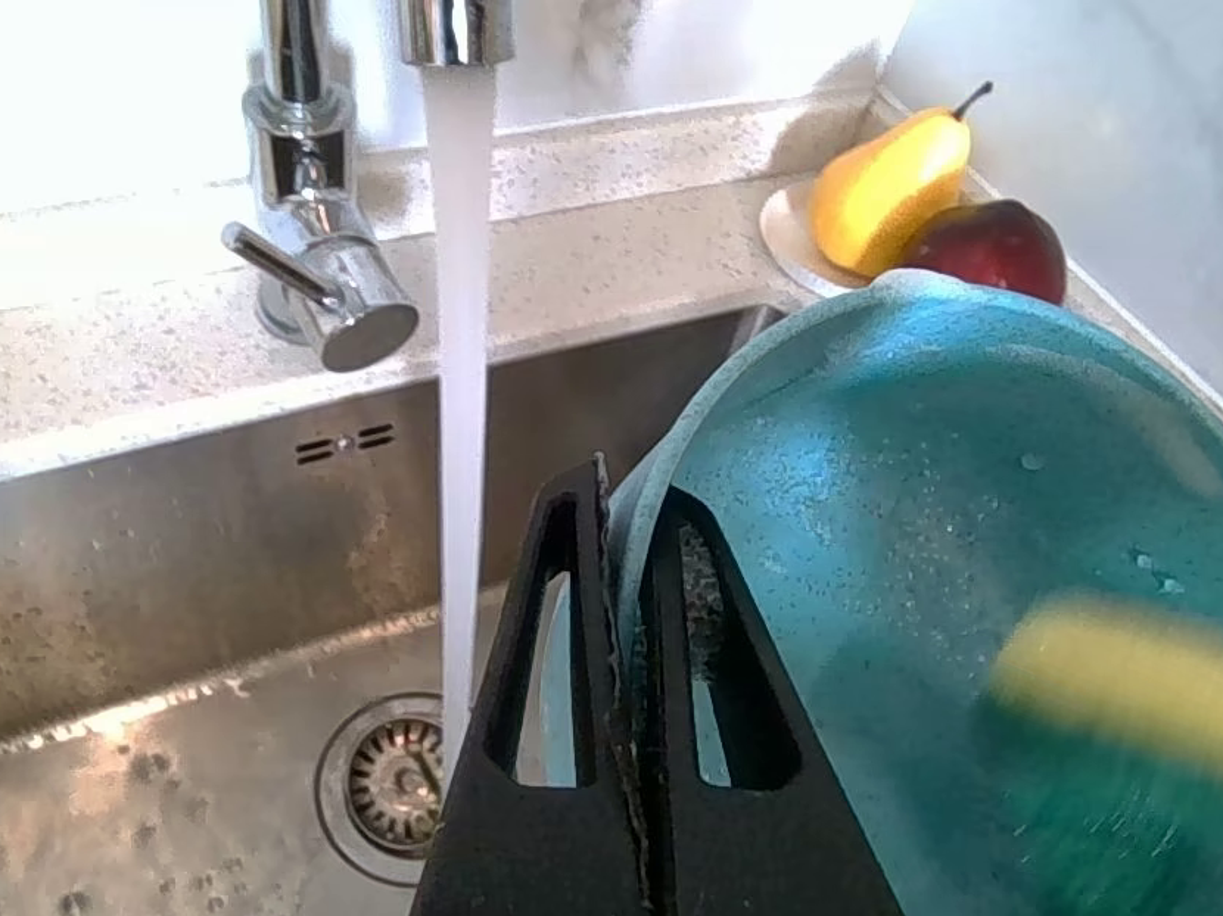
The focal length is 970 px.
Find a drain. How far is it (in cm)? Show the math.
Position in the image: (376, 775)
Opposite edges: (378, 700), (378, 879)
Size in the image = 879 - 700 = 179 px
Actual size: about 10.8 cm
Distance = focal length * actual size / size in the image = 970 * 10.8 / 179 = 58.5 cm
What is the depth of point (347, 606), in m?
0.589
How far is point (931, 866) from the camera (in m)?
0.159
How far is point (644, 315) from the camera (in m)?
0.533
